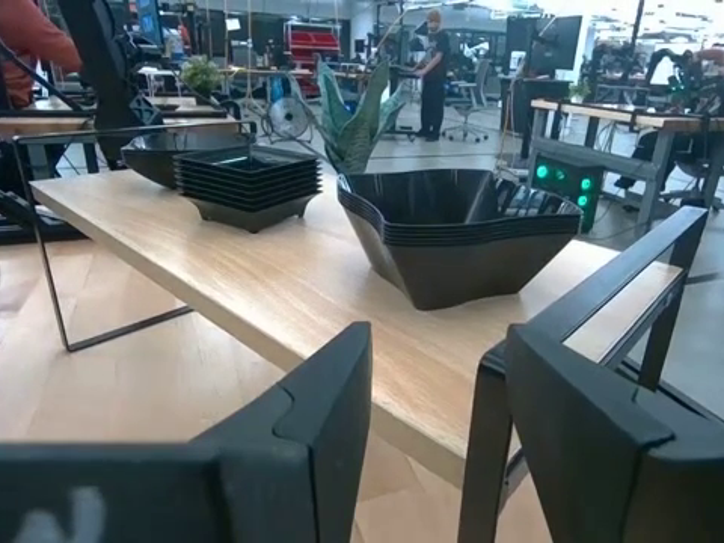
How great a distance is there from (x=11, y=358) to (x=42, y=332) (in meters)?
0.04

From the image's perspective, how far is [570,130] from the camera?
3.22m

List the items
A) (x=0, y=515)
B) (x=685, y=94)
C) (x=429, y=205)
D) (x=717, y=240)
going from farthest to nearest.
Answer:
(x=717, y=240) → (x=685, y=94) → (x=429, y=205) → (x=0, y=515)

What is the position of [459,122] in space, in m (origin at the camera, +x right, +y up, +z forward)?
(0.810, 1.229, 4.025)

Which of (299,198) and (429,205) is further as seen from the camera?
(299,198)

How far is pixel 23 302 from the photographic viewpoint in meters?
0.49

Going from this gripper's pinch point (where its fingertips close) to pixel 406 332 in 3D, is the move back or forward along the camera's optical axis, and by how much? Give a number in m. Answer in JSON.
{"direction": "forward", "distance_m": 0.085}

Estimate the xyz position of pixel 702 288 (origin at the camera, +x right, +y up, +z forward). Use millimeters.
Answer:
(1919, -97, 2648)

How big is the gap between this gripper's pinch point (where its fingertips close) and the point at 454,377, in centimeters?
6.2

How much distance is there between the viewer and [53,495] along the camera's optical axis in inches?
1.42

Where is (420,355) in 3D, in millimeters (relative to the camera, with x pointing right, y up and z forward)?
(21, -30, 178)

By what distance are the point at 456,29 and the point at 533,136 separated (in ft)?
3.84

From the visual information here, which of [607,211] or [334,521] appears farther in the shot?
[607,211]

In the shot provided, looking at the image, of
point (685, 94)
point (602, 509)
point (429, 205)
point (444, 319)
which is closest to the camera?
point (602, 509)

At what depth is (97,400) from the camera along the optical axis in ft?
1.19

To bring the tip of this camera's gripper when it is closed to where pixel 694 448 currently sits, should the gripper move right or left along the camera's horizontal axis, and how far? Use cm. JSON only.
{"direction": "right", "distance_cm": 2.2}

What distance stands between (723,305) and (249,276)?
299.8cm

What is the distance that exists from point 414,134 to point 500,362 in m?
4.11

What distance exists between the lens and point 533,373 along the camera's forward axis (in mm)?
87

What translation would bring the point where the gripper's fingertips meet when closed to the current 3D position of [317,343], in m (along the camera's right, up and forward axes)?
(-0.033, -0.009, 0.082)

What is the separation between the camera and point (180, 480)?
3.5 cm

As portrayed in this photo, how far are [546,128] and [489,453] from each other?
355.9 cm

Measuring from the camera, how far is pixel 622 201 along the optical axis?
3.37 meters

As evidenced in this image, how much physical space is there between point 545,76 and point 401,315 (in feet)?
10.66

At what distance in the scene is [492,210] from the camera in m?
0.26

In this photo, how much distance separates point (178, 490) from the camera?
35 mm

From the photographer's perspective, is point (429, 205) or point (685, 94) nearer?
point (429, 205)
